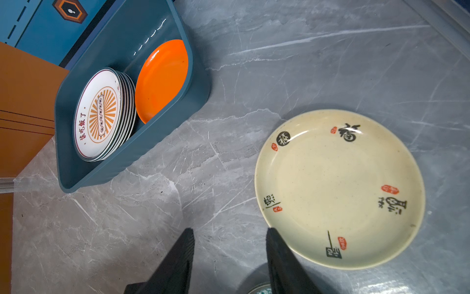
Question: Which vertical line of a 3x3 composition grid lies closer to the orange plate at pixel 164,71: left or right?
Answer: left

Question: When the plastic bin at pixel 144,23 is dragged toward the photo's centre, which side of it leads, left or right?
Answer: right

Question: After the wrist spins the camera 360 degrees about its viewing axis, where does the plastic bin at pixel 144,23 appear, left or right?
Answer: left

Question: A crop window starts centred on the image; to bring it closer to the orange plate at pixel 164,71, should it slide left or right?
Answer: left

